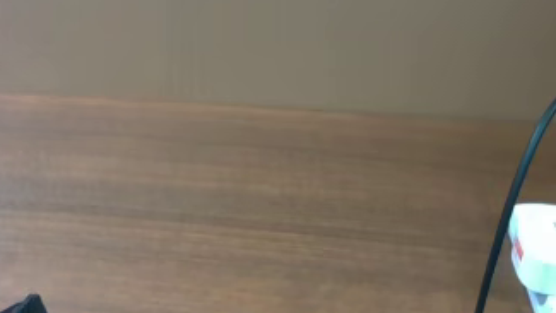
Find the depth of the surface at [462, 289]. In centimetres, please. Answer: Estimated at 37 cm.
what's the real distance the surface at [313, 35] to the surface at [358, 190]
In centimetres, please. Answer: Around 20 cm.
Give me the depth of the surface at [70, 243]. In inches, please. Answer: 17 in.
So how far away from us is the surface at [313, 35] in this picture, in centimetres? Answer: Estimated at 60 cm.
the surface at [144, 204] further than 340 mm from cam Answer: yes
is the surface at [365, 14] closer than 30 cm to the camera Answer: no
